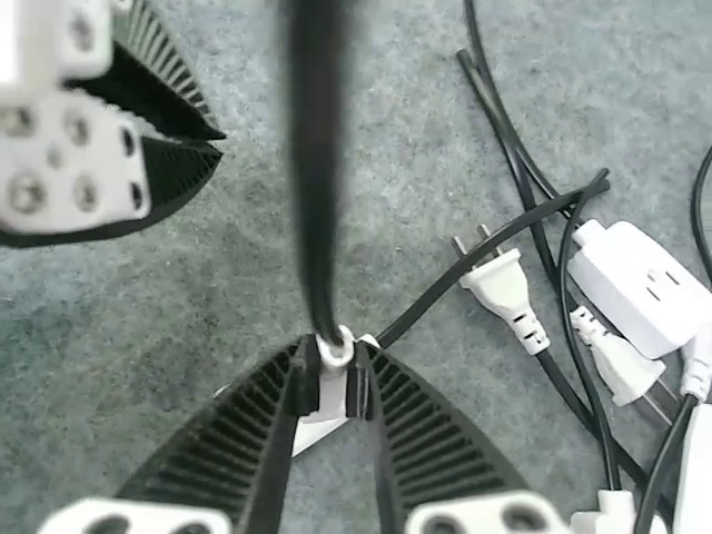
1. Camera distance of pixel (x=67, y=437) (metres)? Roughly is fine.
0.16m
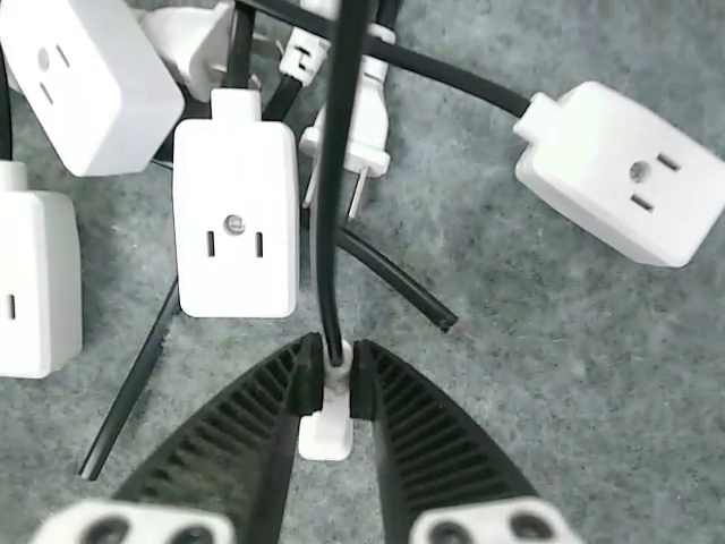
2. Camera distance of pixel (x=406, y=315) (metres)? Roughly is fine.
0.16m
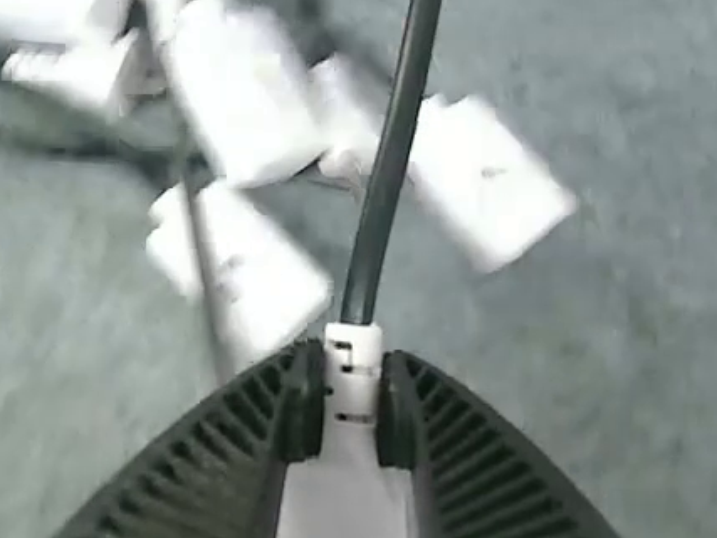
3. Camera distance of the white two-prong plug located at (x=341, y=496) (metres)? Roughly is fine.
0.13m
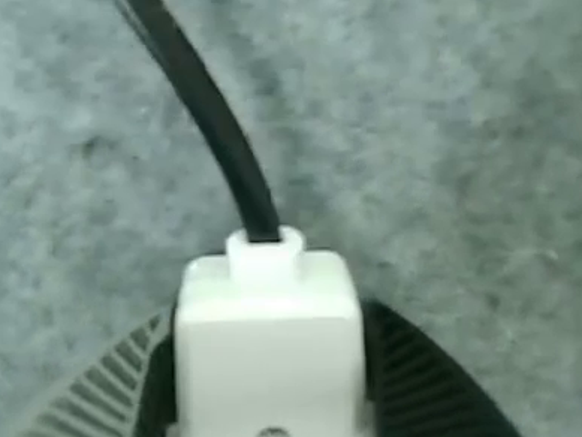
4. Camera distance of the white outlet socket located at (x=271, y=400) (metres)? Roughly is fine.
0.10m
